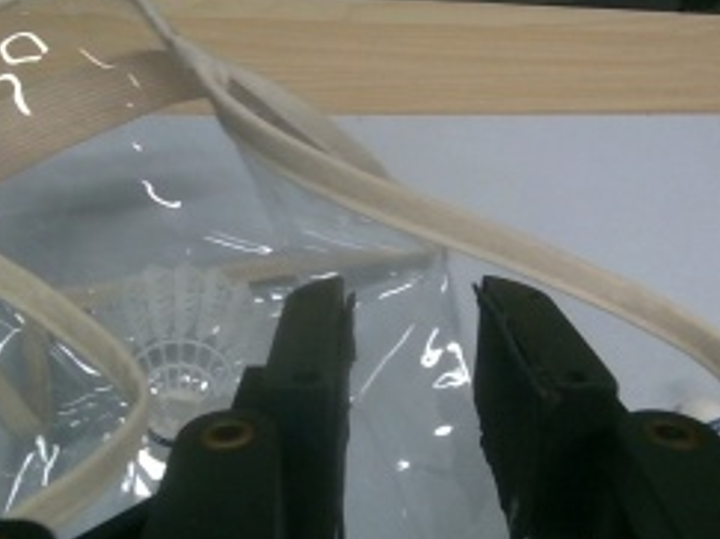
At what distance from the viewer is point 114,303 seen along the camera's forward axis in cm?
28.6

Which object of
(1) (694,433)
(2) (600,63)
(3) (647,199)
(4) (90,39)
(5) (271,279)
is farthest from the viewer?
(2) (600,63)

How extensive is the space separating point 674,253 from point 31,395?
1.171ft

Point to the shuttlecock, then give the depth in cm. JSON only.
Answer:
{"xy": [173, 324], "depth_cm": 29.1}

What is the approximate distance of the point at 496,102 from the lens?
16.59 inches

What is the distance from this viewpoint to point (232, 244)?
1.030 feet

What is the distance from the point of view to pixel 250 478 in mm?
65

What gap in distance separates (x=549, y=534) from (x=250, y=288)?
24.0cm

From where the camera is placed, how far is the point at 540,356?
8.3 cm

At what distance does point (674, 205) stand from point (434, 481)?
9.30 inches

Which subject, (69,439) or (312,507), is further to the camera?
(69,439)

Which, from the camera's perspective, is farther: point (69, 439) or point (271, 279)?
point (271, 279)

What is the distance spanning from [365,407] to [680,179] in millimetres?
259

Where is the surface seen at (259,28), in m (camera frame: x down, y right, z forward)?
(-0.145, -0.061, 0.390)

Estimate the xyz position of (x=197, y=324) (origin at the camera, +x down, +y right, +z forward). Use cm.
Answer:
(2.5, -7.5, 29.4)

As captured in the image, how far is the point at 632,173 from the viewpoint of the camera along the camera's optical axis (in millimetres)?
403

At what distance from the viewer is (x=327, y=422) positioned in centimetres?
7.8

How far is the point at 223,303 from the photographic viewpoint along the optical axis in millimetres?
300
